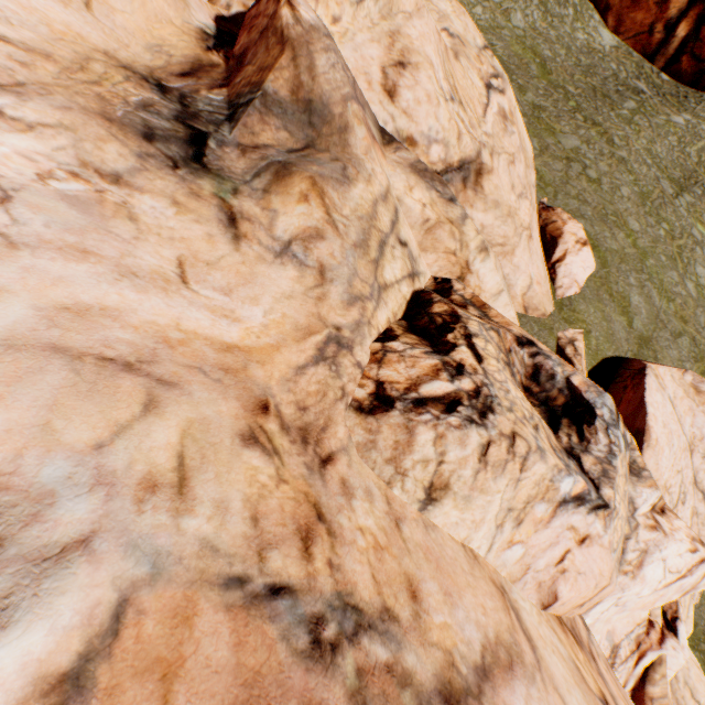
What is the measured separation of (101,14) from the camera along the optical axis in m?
6.00

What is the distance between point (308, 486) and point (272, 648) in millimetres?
1340

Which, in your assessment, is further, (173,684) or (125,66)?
(125,66)

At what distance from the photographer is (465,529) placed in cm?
423

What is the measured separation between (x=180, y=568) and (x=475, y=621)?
273 cm

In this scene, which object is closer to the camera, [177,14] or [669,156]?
[177,14]

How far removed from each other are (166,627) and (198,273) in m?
3.63

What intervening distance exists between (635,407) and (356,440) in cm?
1025

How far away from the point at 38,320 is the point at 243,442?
190 centimetres

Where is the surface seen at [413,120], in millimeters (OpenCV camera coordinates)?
(1561, -5920, 9000)

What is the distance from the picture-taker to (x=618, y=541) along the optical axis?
532 centimetres

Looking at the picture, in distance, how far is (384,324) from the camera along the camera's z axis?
5879 millimetres

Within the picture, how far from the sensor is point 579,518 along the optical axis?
15.6 feet

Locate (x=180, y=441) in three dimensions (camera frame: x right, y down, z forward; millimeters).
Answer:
(-1417, 729, 2896)

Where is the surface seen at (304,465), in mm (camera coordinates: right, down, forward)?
(-487, 1147, 3580)

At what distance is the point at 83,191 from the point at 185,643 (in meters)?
4.58

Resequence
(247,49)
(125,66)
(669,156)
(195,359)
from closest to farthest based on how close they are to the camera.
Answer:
(195,359), (125,66), (247,49), (669,156)

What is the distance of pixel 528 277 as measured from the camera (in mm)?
11102

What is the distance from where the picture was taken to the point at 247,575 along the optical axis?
2.42 m

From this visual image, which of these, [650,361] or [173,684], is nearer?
[173,684]

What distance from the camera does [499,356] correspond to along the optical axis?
6.28 m

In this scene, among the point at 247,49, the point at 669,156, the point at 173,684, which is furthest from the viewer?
the point at 669,156

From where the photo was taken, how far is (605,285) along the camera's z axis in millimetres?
13297
